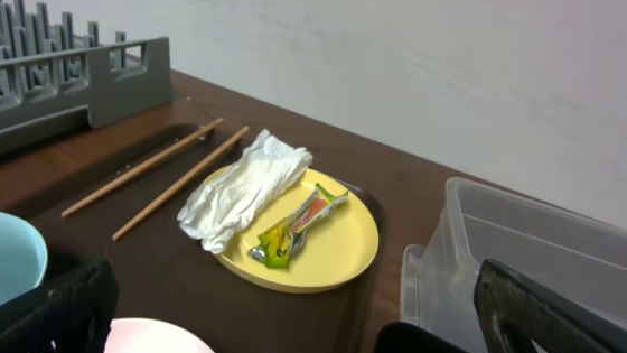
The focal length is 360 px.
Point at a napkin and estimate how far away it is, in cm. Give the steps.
Pixel: (228, 200)
Edge pixels: (226, 170), (262, 208)
Size in the image = sqrt((262 - 226)**2 + (208 - 170)**2) = 52 px
True size ~ 5.5 cm
Depth = focal length * true size / size in the image = 360 * 5.5 / 52 = 38.1 cm
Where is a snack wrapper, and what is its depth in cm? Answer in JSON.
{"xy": [283, 238], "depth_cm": 33.7}
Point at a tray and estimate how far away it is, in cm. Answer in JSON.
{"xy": [258, 323], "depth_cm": 27.1}
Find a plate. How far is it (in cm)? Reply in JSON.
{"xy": [337, 253], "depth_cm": 35.0}
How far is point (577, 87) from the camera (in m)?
0.494
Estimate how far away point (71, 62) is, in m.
0.411
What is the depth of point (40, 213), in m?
0.315
